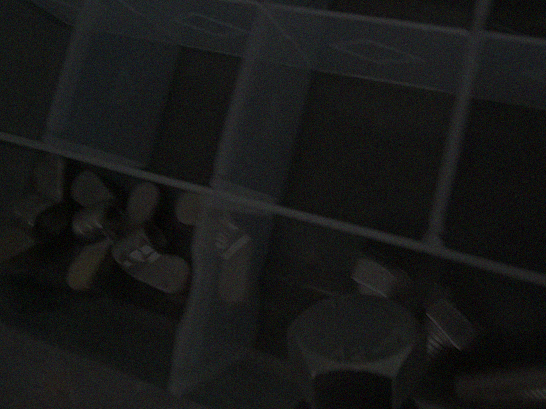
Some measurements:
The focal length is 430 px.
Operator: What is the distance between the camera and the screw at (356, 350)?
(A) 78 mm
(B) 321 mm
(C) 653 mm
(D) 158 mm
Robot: (A)
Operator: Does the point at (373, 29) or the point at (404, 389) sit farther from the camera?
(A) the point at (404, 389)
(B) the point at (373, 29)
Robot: (B)
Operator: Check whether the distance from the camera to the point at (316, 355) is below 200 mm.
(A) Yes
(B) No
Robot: (A)
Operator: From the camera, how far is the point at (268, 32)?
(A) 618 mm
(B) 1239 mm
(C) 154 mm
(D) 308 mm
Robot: (C)
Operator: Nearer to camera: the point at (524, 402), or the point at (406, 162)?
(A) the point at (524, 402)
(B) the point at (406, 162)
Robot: (A)
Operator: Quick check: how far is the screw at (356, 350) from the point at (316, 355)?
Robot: 7 mm
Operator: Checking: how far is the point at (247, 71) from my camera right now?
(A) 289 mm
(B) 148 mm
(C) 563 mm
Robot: (B)
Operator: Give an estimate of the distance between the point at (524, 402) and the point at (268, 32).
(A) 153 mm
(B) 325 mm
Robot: (A)
